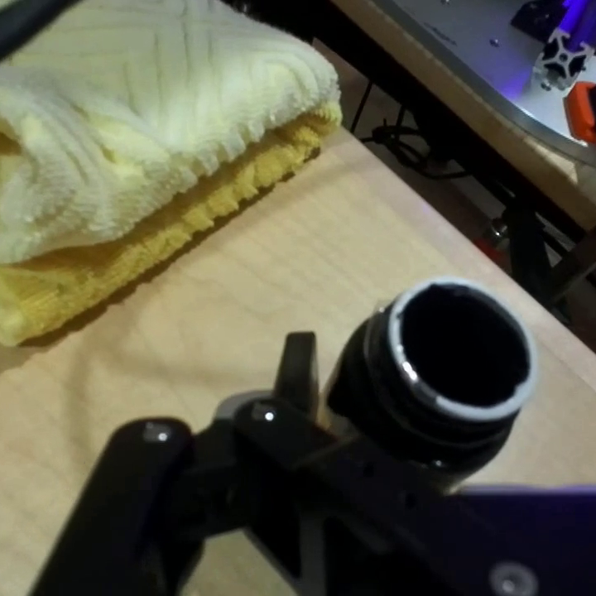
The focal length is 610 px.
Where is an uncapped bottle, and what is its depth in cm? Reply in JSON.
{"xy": [417, 410], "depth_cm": 13.2}
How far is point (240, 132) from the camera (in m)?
0.211
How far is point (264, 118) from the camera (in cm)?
21.8
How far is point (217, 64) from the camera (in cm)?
20.9
